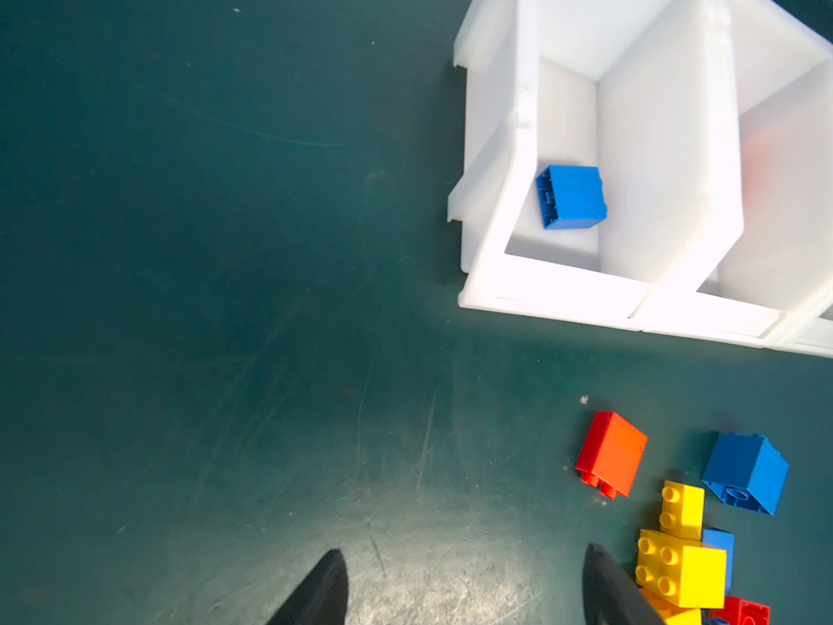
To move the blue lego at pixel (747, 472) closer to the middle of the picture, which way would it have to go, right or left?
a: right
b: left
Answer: b
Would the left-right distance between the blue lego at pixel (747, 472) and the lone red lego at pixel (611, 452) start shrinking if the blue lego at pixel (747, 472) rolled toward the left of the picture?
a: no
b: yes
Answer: b
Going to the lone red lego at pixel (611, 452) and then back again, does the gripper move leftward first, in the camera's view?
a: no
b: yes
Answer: a
